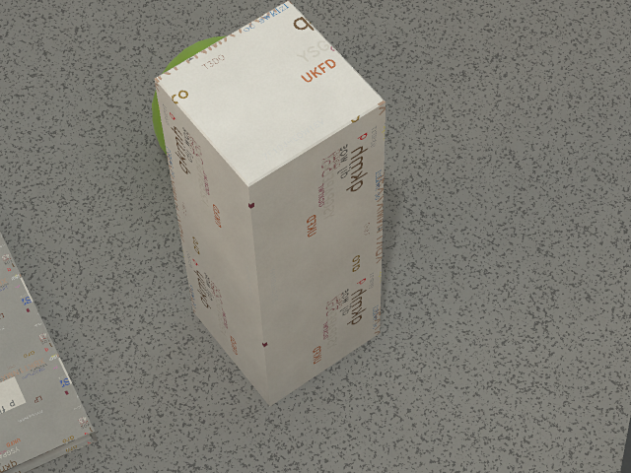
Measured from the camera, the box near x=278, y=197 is 26.7 in away.
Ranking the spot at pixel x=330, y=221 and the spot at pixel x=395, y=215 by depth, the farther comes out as the spot at pixel x=395, y=215.
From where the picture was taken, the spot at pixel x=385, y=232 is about 34.5 in away.
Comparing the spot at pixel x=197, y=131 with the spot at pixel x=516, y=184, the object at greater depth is the spot at pixel x=516, y=184.
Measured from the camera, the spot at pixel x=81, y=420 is 31.9 in away.
